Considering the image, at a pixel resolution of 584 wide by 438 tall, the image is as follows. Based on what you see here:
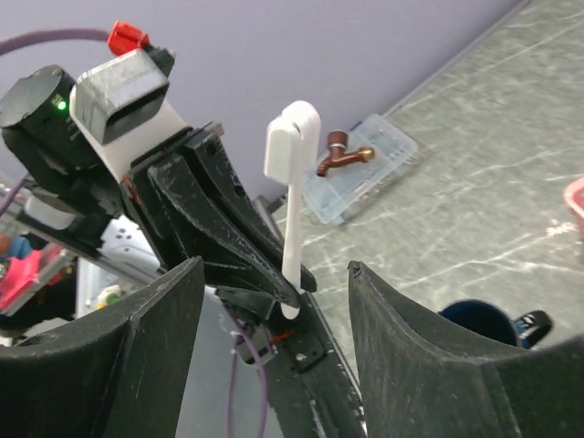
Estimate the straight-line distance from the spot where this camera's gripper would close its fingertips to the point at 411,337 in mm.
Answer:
79

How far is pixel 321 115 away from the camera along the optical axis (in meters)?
0.791

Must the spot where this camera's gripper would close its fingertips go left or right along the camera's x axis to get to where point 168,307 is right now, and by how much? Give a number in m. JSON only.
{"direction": "left", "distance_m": 0.026}

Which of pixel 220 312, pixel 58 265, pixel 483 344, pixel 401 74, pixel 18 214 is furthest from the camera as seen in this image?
pixel 58 265

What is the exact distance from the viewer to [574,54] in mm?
615

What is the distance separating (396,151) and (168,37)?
1.352 ft

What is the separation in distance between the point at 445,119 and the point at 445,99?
0.054m

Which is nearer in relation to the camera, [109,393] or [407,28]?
[109,393]

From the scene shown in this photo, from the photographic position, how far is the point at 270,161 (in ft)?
0.532

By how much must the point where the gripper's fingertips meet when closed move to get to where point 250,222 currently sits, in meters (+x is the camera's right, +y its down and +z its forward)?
(-0.020, -0.016, 0.107)

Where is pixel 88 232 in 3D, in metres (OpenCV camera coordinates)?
(-0.283, 0.018, 0.548)

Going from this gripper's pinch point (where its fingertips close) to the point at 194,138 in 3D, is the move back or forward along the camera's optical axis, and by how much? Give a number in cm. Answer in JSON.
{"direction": "forward", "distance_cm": 10.0}

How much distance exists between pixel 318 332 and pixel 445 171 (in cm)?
32.3

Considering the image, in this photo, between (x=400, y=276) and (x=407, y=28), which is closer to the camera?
(x=400, y=276)

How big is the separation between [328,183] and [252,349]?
311 millimetres

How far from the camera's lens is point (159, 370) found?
0.099m

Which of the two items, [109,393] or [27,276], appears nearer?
[109,393]

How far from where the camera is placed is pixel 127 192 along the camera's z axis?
239 mm

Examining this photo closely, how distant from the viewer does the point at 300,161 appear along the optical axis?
159 mm

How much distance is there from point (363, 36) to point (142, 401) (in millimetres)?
757

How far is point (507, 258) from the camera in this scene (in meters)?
0.507

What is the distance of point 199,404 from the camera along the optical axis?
2.125ft

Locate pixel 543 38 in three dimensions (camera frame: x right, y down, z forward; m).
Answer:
(0.427, -0.306, 0.667)

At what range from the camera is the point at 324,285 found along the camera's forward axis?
64.5 centimetres

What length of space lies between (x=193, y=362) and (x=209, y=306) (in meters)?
0.106

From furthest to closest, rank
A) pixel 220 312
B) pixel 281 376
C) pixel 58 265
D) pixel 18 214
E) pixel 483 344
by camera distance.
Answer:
1. pixel 58 265
2. pixel 220 312
3. pixel 281 376
4. pixel 18 214
5. pixel 483 344

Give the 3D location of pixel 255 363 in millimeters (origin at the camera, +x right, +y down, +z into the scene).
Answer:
(-57, 229, 628)
